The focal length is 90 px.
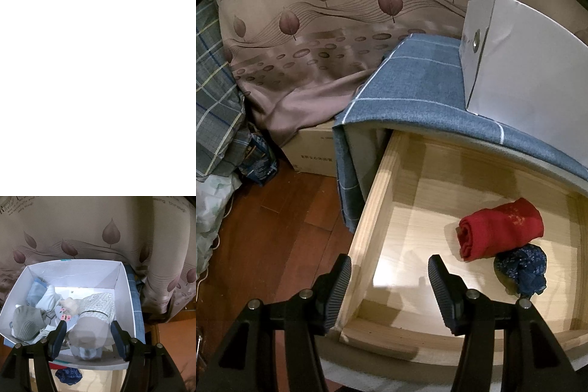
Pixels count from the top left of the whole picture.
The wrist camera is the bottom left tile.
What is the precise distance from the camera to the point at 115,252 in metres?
0.281

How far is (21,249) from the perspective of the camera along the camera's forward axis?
0.815 feet

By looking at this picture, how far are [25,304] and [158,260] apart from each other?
409 mm

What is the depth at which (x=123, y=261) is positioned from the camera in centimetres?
31.7

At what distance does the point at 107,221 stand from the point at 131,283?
0.746 feet

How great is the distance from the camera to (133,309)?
0.887ft

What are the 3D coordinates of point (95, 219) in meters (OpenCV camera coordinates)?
(0.001, -0.195, 0.183)

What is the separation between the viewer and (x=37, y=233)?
204 mm

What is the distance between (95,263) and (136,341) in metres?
0.210

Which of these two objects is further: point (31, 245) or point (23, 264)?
point (23, 264)

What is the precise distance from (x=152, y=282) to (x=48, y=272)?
332 millimetres

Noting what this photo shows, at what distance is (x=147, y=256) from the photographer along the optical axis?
11.33 inches

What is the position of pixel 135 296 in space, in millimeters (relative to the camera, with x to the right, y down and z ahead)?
(128, 8, 297)

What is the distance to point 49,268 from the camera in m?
0.244

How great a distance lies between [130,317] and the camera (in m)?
0.151

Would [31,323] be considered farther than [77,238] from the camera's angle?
No

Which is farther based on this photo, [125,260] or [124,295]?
[125,260]
